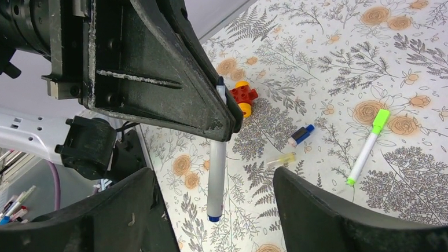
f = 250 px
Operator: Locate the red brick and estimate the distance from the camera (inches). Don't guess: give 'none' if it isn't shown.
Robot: [242, 95], 16.3 in
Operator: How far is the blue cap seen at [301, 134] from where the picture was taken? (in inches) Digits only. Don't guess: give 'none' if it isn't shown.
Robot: 14.0
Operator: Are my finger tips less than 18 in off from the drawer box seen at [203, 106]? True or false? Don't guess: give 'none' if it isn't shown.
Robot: none
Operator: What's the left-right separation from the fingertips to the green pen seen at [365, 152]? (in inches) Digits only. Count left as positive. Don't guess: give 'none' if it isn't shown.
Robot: -7.4
